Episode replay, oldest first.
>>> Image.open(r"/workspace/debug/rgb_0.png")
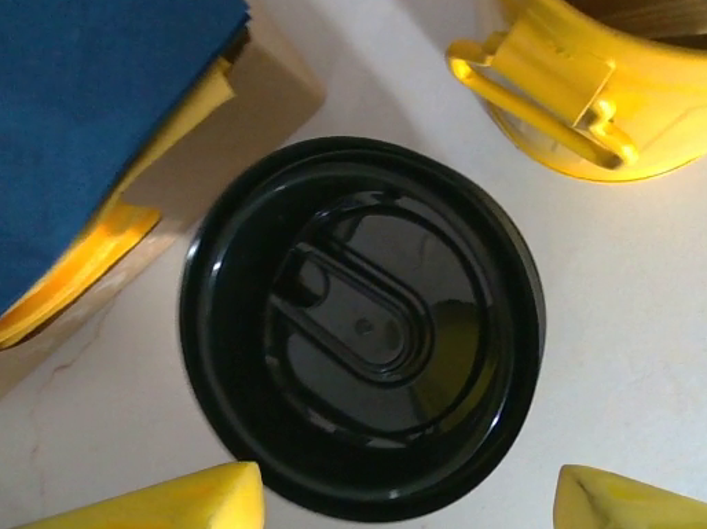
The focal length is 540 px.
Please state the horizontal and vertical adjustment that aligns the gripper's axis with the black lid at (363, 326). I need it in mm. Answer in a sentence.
The horizontal and vertical correction to target the black lid at (363, 326) is 12 mm to the left and 3 mm up.
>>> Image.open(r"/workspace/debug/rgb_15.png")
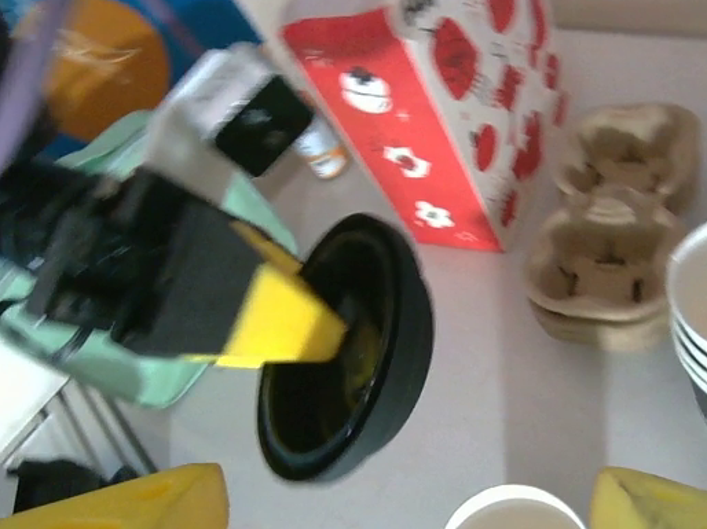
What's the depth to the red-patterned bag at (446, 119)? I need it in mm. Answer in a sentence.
The red-patterned bag at (446, 119) sits 404 mm from the camera.
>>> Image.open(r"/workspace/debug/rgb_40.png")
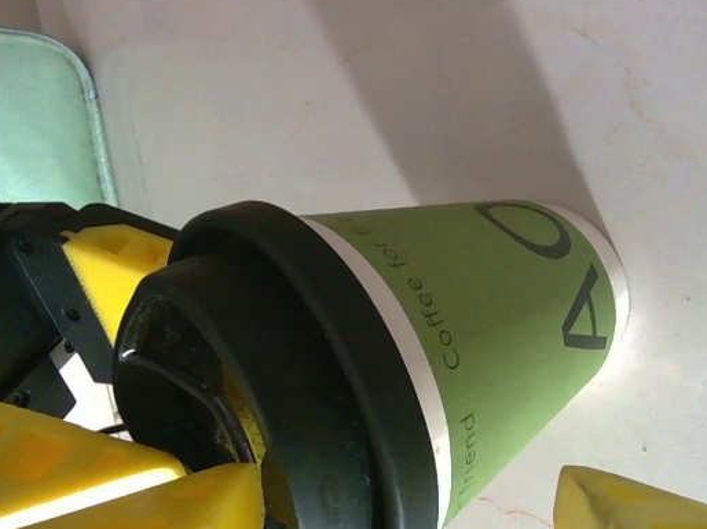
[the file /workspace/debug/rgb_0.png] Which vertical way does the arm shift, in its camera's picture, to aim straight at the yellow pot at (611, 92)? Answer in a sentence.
In image space, the end effector points at the yellow pot at (611, 92) after moving up.
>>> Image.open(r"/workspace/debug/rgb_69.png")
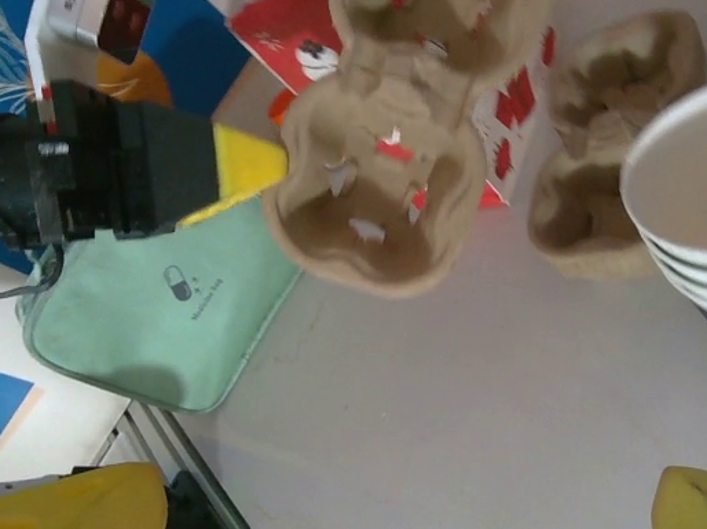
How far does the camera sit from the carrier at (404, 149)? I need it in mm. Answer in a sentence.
The carrier at (404, 149) sits 295 mm from the camera.
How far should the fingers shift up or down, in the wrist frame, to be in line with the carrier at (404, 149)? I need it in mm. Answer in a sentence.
In the wrist camera image, the vertical offset of the carrier at (404, 149) from the gripper's pointing line is 12 mm up.
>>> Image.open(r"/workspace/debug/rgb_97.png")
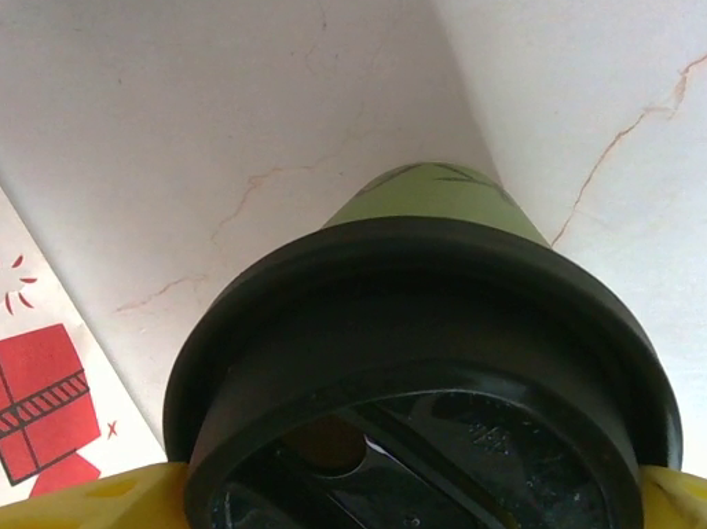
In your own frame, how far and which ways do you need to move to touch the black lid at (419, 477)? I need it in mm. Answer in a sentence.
Seen from the gripper's frame, the fingertips reach the black lid at (419, 477) by moving 1 mm to the right, 13 mm up and 9 mm back.
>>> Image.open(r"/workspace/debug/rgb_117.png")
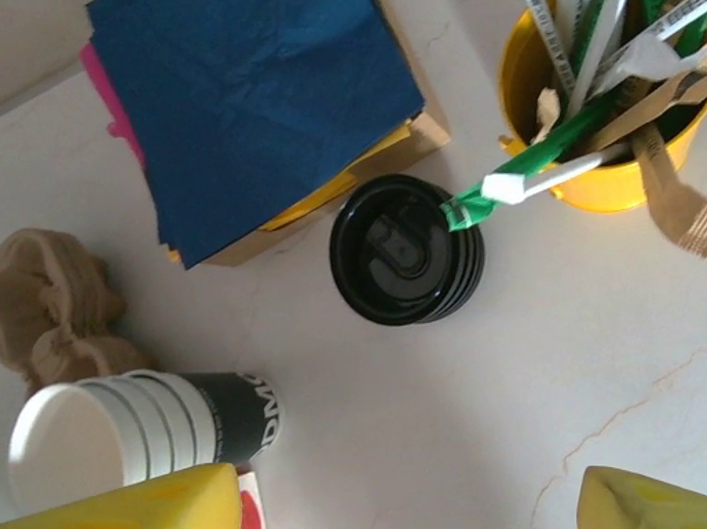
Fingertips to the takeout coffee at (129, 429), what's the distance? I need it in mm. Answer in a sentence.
The takeout coffee at (129, 429) is located 232 mm from the end effector's fingertips.
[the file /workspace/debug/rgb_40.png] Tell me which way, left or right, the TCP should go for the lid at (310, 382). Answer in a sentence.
The lid at (310, 382) is positioned to the gripper's left.
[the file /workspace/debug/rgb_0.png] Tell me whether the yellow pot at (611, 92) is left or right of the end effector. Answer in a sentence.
Horizontally, the yellow pot at (611, 92) is offset from the gripper to the right.
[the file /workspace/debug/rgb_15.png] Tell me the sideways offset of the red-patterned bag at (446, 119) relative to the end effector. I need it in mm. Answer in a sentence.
Lining my fingers up with the red-patterned bag at (446, 119) takes a sideways move of 28 mm to the right.
